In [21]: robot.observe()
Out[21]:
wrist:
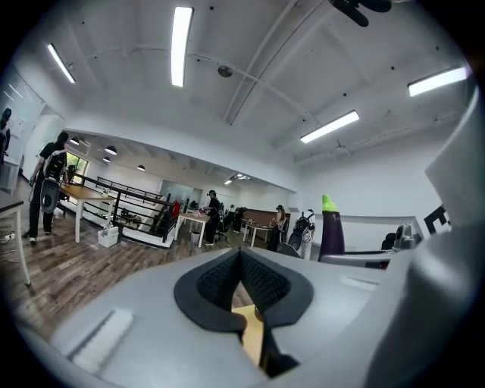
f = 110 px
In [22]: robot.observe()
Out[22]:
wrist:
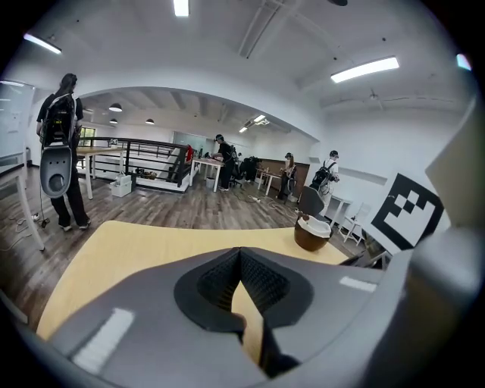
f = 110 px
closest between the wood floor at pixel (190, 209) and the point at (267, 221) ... the wood floor at pixel (190, 209)
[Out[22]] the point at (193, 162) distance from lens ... 2.77 metres
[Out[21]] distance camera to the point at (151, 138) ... 2.17 metres
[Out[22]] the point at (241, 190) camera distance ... 3.93 metres
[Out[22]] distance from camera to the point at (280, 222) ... 2.16 metres
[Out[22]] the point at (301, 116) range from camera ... 2.61 metres
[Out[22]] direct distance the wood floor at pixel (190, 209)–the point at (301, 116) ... 3.58 metres
